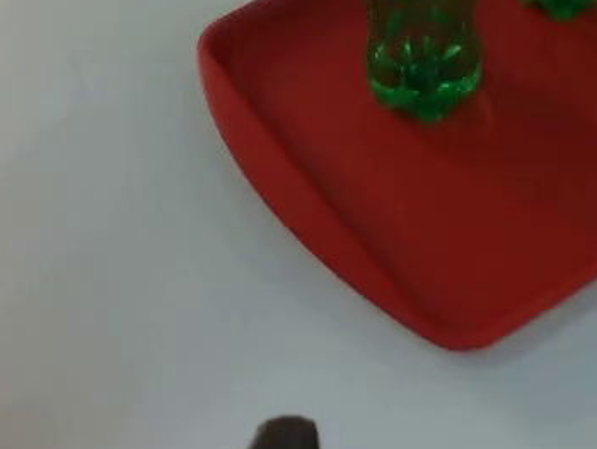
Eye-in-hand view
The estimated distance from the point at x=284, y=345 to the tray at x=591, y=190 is 170 millimetres.
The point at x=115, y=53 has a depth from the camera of 608 millimetres.
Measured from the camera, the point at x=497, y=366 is 468 millimetres away.
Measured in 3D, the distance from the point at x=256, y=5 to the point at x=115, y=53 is 86 millimetres.
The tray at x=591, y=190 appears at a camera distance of 509 millimetres.
